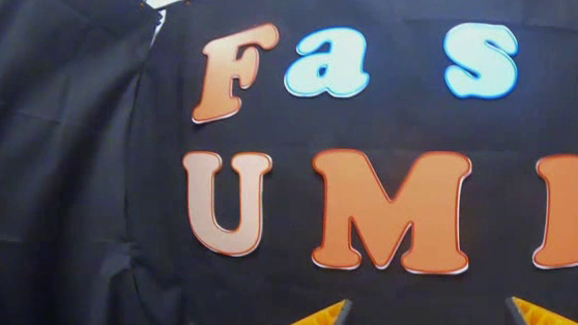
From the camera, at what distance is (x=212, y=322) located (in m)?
0.94

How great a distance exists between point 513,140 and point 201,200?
2.828ft

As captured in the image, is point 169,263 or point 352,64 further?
point 169,263

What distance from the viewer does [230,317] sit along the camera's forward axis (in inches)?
35.87

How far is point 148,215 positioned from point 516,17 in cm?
126.8

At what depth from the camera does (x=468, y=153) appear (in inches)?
27.16

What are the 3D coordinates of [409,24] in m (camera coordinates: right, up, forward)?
(0.293, 0.432, 0.806)

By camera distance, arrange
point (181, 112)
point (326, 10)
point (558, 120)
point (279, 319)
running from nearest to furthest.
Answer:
point (558, 120)
point (279, 319)
point (326, 10)
point (181, 112)

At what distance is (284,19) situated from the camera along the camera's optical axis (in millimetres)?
999

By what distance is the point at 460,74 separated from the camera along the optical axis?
2.370 feet

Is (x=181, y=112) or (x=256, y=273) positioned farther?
(x=181, y=112)

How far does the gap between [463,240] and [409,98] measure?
414mm

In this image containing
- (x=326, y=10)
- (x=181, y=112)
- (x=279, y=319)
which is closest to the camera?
(x=279, y=319)

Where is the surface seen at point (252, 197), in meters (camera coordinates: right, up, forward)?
(-0.103, -0.104, 0.916)

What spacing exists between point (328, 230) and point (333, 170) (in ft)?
0.55

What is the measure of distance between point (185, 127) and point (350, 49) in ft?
1.89

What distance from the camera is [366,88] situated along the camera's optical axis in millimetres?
835

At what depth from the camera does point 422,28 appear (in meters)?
0.79

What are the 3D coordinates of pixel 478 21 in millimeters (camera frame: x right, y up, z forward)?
(456, 439, 717)

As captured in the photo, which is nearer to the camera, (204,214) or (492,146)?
(492,146)

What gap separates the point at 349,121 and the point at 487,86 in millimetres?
357

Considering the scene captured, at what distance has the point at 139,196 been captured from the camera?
1.04 meters

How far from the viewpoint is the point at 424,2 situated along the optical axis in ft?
2.62
